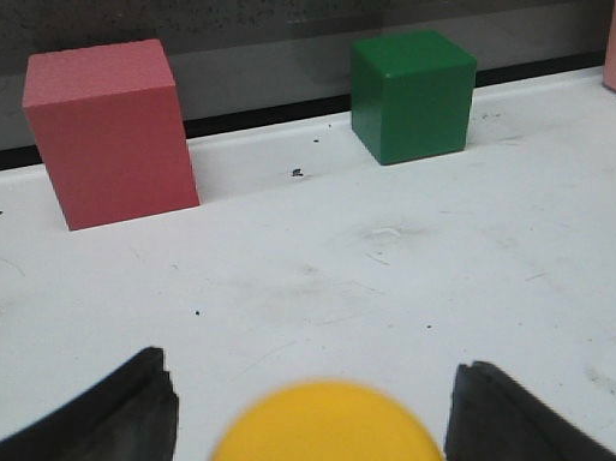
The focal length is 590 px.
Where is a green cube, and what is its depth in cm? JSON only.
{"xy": [412, 78], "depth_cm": 28.1}
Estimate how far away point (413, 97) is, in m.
0.287
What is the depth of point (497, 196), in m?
0.281
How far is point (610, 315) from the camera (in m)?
0.217
